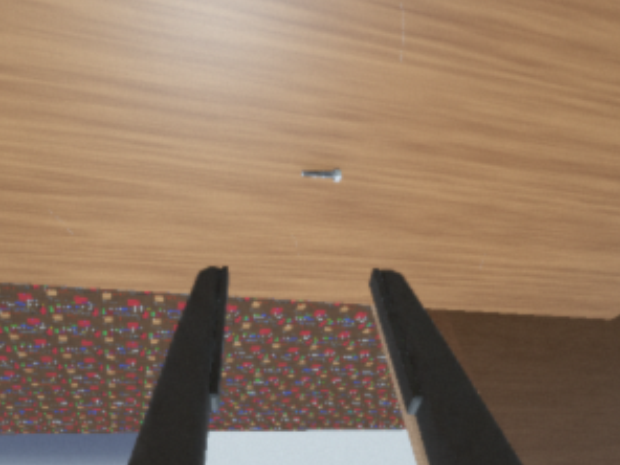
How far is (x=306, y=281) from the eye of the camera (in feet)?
1.097

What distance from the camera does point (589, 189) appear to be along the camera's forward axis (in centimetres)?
29.4

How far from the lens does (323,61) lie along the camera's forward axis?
0.184 meters

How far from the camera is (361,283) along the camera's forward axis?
34.9cm

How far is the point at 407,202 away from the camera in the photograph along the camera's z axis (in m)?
0.274

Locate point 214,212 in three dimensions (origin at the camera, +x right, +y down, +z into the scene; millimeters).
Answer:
(-63, -13, 252)

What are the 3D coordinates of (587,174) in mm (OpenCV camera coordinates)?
(170, -38, 281)

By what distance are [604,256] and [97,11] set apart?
1.321ft

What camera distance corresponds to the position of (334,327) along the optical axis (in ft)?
8.316

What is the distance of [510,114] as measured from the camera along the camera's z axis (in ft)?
0.752

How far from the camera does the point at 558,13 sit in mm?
188

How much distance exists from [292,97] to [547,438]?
106.6cm
